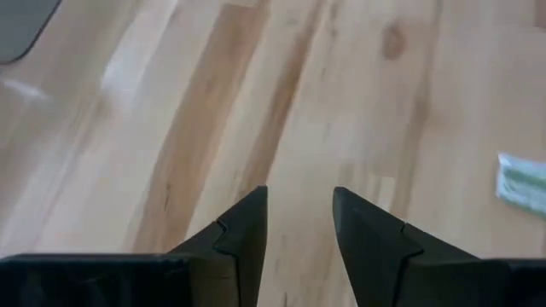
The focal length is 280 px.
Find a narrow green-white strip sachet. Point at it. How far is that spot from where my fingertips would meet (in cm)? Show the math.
Where the fingertips would meet: at (300, 204), depth: about 11.0 cm
Narrow green-white strip sachet: at (522, 173), depth: about 18.5 cm
Forward = object depth - fingertip depth = 18.5 - 11.0 = 7.5 cm
Right of the fingertips: about 15.8 cm
Down from the fingertips: about -0.7 cm
Total distance = sqrt(forward^2 + right^2 + down^2) = sqrt(7.5^2 + 15.8^2 + (-0.7)^2) = 17.5 cm
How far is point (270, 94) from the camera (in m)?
0.220
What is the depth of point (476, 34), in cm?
21.7
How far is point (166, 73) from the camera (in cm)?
23.4
